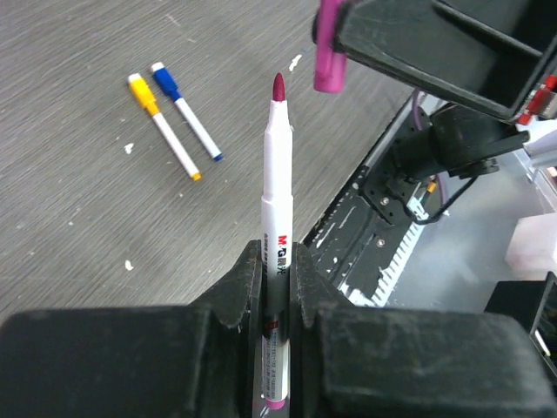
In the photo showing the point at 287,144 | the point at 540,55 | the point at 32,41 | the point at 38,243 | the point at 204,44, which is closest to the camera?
the point at 287,144

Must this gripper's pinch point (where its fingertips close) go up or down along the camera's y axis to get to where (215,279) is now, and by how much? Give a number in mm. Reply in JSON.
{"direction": "down", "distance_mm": 50}

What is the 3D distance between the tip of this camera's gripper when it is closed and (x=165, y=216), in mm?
197

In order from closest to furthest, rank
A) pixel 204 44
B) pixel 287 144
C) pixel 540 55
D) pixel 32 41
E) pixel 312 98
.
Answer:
pixel 287 144, pixel 540 55, pixel 32 41, pixel 204 44, pixel 312 98

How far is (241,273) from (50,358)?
0.074m

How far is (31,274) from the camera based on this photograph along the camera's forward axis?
259mm

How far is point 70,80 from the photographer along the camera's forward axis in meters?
0.298

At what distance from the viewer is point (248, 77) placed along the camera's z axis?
390 mm

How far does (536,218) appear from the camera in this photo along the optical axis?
583 millimetres

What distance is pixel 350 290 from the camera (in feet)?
1.313

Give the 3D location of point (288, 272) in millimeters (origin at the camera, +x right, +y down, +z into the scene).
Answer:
(3, 21, 114)

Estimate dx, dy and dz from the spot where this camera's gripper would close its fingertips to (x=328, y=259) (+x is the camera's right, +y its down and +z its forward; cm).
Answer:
(6.0, 3.9, 24.7)

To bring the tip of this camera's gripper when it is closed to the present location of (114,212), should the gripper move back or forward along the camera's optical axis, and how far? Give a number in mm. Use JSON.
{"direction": "forward", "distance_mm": 146}

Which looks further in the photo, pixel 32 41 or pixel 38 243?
pixel 32 41

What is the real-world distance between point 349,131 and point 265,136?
380mm

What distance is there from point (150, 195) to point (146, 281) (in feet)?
0.255

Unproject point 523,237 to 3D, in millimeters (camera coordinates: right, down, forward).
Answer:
(415, 45, 572)

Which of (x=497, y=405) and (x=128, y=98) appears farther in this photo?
(x=128, y=98)

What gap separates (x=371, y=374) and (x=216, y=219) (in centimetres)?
31.6

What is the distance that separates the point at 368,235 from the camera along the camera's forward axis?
16.96 inches

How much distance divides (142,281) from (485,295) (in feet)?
1.641

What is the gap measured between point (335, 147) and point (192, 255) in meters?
0.227

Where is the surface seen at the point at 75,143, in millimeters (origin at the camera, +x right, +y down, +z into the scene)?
(-175, -58, 291)

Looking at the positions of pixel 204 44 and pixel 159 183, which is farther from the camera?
pixel 204 44

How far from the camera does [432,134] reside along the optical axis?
415 mm

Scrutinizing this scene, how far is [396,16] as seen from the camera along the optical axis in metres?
0.110

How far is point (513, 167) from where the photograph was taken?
0.645m
